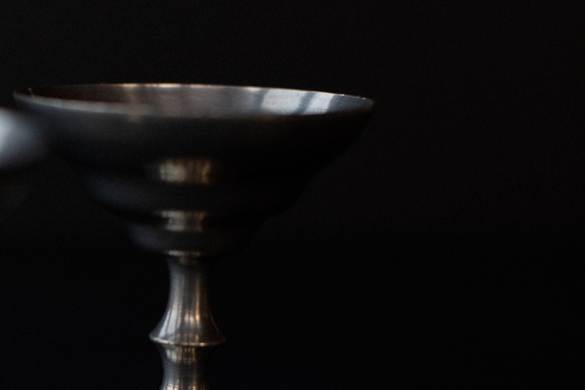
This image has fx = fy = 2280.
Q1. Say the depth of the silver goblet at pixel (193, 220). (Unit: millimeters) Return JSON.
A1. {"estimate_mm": 580}

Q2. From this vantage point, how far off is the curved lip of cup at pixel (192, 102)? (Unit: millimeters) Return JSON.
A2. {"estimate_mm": 637}

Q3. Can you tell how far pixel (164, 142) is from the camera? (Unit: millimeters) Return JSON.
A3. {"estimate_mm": 555}

